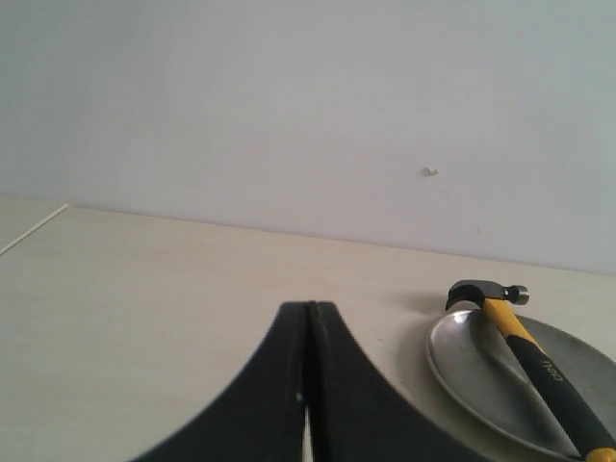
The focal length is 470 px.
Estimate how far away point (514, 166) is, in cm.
65.5
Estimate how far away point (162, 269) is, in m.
0.57
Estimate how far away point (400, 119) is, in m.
0.63
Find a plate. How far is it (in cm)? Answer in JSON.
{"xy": [472, 360], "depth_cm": 47.7}
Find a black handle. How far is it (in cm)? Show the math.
Location: (580, 423)
Edge pixels: (546, 404), (571, 385)
Apparent size = √((571 − 546)² + (404 − 385)²) = 31 px
Real size ≈ 2.5 cm
Depth = focal length × real size / apparent size = 470 × 2.5 / 31 = 37.9 cm
